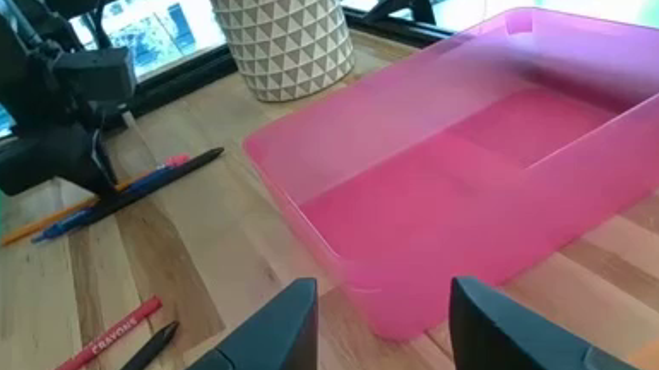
Would the red crayon be left of centre in a horizontally flipped copy of this image?
=> No
If someone wants the gripper to back off from the red crayon, which way, left or right, should they move it in the camera's view?
=> Right
After a top-bottom mirror of this image, would the part of the pink bin seen at x=454, y=167 sit in the right or left half?
=> Right
